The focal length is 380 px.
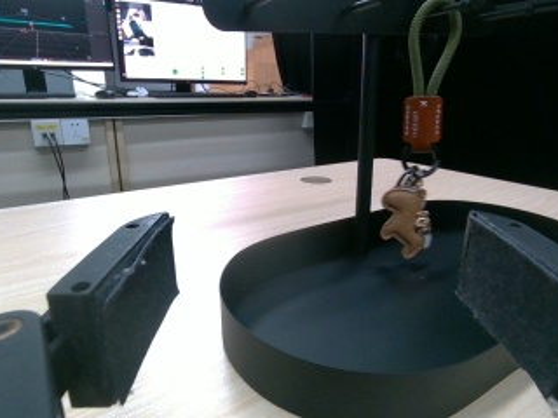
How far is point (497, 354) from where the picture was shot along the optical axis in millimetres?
168

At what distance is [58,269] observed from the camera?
11.78 inches

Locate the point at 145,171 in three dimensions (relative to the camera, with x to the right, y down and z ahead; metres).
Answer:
(-0.518, -0.146, 1.476)

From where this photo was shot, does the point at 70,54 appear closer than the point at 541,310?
No

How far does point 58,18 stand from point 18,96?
0.42 meters

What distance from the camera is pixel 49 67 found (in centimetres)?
149.0

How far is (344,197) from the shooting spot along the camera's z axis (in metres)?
0.49

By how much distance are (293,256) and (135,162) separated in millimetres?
1306

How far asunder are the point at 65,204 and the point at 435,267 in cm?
42.4

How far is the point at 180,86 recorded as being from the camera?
5.822 ft

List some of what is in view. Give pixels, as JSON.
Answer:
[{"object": "orange tag", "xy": [422, 122]}]

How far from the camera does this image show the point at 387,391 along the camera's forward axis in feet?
0.49

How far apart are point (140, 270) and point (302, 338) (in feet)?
0.49

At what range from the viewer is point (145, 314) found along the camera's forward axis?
0.09 metres

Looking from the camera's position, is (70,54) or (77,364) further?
(70,54)

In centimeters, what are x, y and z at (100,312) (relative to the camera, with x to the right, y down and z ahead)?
(-3.2, 1.9, 6.7)

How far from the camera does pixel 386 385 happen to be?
149 mm
